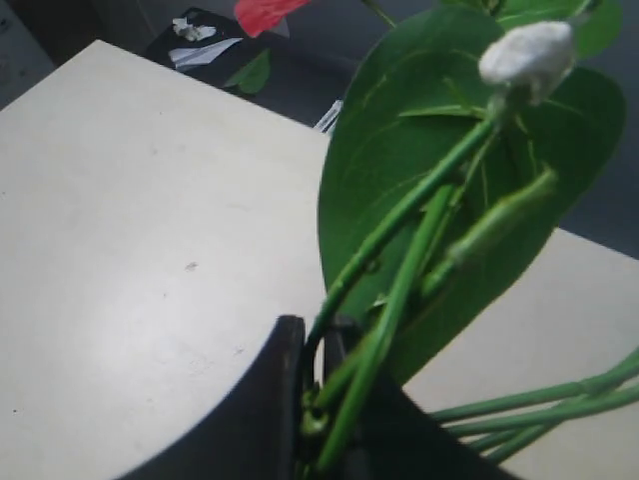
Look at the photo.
1. Estimate depth: the surface at <291, 439>. Measure in centimeters.
About 6.9 cm.
2. depth of the surface at <185, 267>
Measure in centimeters.
About 45.3 cm.
3. Give an estimate of the distance between the surface at <150, 199> and the surface at <157, 309>. Measure in centimeters.
About 12.9 cm.
4. Give the depth of the surface at <150, 199> relative to the camera. Measure in centimeters.
About 50.9 cm.
5. So how far is the surface at <185, 267> from the surface at <164, 446> (centimeters)?
About 15.1 cm.
6. Depth of the surface at <553, 275> from the viewer (centimeters)?
About 38.9 cm.
7. Please report the distance between the lens and the surface at <605, 278>. Measure in centimeters.
About 38.0 cm.
8. Depth comparison between the surface at <157, 309> and the surface at <164, 446>: which is farther?
The surface at <157, 309>.
